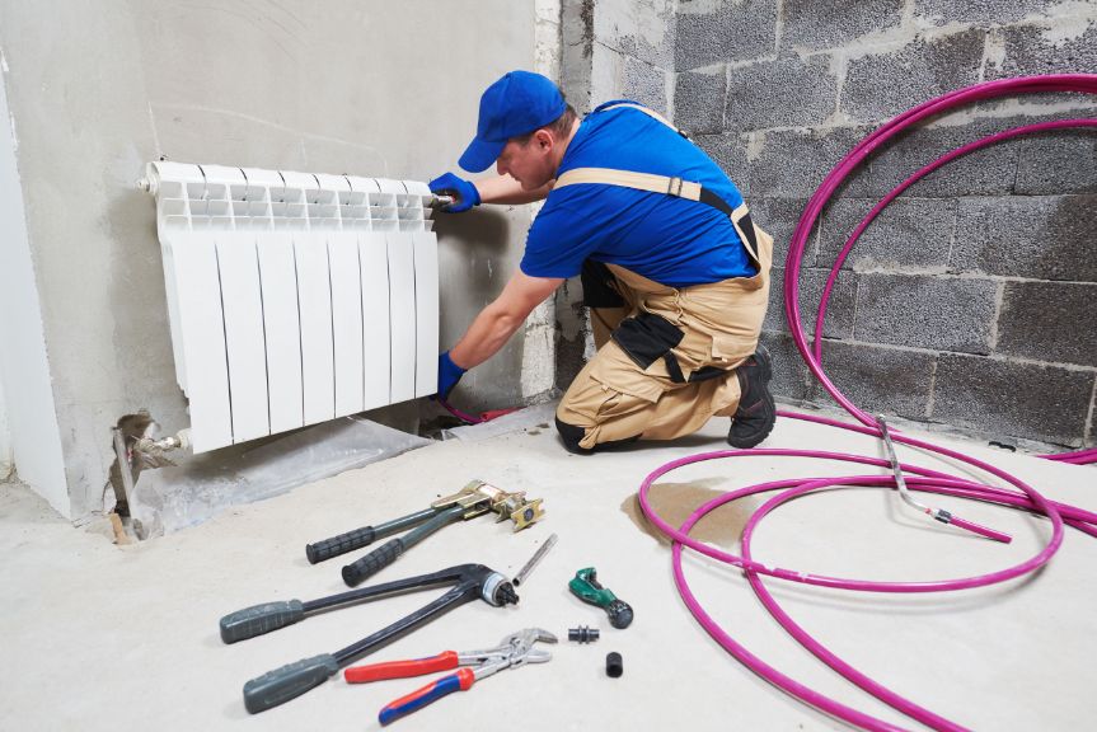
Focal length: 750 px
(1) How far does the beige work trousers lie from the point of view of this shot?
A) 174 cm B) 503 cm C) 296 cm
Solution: A
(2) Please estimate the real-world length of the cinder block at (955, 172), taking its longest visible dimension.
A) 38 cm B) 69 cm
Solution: A
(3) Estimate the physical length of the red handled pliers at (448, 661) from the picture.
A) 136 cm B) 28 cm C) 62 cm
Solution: B
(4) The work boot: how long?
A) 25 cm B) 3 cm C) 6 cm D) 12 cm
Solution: A
